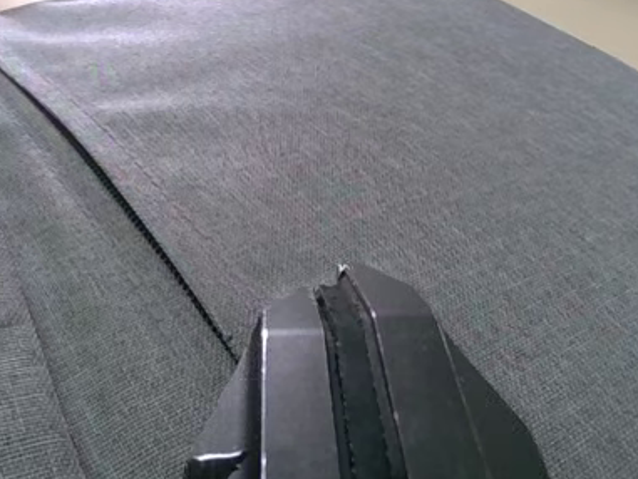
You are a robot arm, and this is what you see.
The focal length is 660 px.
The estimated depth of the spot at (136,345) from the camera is 0.10 m.
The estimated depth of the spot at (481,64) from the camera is 0.18 m.
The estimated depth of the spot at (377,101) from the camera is 0.16 m.
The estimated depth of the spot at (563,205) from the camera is 0.14 m.
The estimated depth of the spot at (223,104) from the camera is 0.16 m.
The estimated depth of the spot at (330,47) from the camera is 0.19 m.
